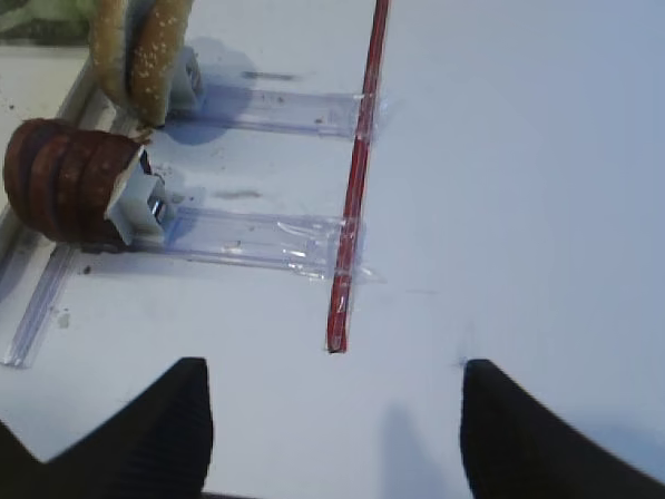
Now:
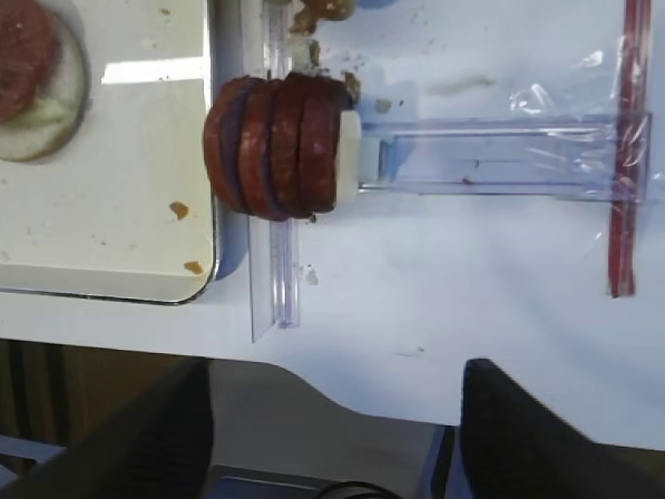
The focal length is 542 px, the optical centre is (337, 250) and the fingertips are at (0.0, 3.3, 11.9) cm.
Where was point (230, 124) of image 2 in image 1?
[41, 133]
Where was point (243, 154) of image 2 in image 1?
[42, 151]
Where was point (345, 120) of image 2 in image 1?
[136, 161]
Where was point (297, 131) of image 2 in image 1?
[93, 151]
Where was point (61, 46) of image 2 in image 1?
out of view
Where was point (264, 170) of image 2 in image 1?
[53, 167]
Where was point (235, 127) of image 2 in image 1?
[44, 137]
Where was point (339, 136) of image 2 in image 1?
[127, 166]
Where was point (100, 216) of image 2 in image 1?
out of view
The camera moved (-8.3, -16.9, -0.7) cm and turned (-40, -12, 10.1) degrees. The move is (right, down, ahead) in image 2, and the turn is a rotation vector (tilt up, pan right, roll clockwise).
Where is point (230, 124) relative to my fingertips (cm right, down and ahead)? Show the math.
Match in image 1: (41, 133)
Lens distortion: small
Without the rotation = (41, 133) rotated by (40, 12, -10.1) degrees = (15, -303)
Shift in y = -303 - 124 = -427 px
Pixels from centre = -303 - 250 = -553 px
Depth = (focal length · move down - pixels from centre · move ahead) / shift = (542 · (-16.9) - (-553) · (-0.7)) / (-427) = (-9159.8 - 387.1) / (-427) = -9546.9 / (-427) = 22.4 cm
Right of the camera = (x - centre x) · depth / focal length = (230 - 337) · 22.4 / 542 = -4.4 cm
Down from the camera = (y - centre y) · depth / focal length = (124 - 250) · 22.4 / 542 = -5.2 cm
From the fingertips = (right, down, depth) - fingertips = (-4.4, -5.2, 22.4) - (0.0, 3.3, 11.9) = (-4.4, -8.5, 10.5) cm
Between the fingers? no
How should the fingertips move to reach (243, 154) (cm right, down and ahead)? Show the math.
Match in image 1: (42, 151)
Lens distortion: small
Without the rotation = (42, 151) rotated by (40, 12, -10.1) degrees = (30, -272)
Shift in y = -272 - 154 = -426 px
Pixels from centre = -272 - 250 = -522 px
Depth = (focal length · move down - pixels from centre · move ahead) / shift = (542 · (-16.9) - (-522) · (-0.7)) / (-426) = (-9159.8 - 365.4) / (-426) = -9525.2 / (-426) = 22.4 cm
Right of the camera = (x - centre x) · depth / focal length = (243 - 337) · 22.4 / 542 = -3.9 cm
Down from the camera = (y - centre y) · depth / focal length = (154 - 250) · 22.4 / 542 = -4.0 cm
From the fingertips = (right, down, depth) - fingertips = (-3.9, -4.0, 22.4) - (0.0, 3.3, 11.9) = (-3.9, -7.3, 10.5) cm
Between the fingers? no
